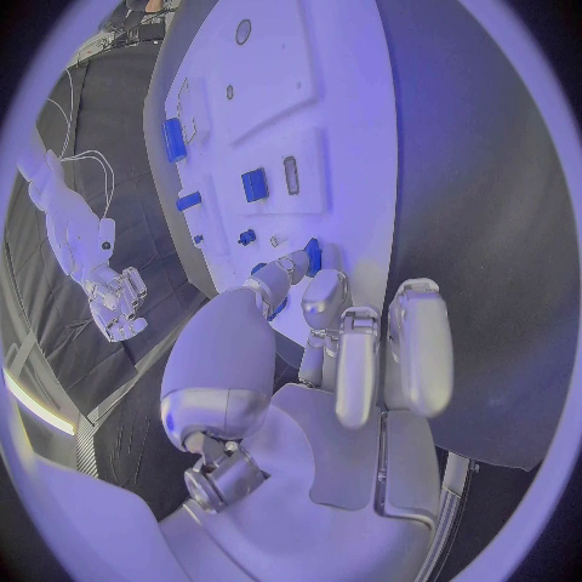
- Find the distance between the surface at (169, 203) and the camera.
- 40.4 centimeters
- Along the viewing direction, how far away is the board near (353, 146)?
- 8.9 centimeters
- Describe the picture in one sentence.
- A robot hand with metallic fingers reaches towards a pale board holding small blue pieces, with another robot hand on the left in front of dark fabric.
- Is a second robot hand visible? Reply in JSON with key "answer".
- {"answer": "yes"}
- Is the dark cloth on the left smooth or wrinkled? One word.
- Wrinkled
